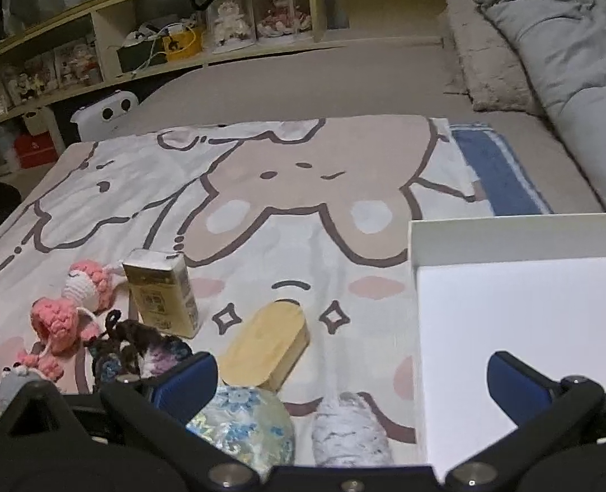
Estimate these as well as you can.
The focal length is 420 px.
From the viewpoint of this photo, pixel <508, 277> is 342 millimeters away.
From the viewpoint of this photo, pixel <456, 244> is 356 millimeters away.
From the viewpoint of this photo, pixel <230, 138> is 666 millimeters away.
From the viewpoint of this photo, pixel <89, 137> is 1115 millimeters away.
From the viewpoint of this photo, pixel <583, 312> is 292 millimeters away.
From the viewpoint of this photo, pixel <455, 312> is 324 millimeters away.
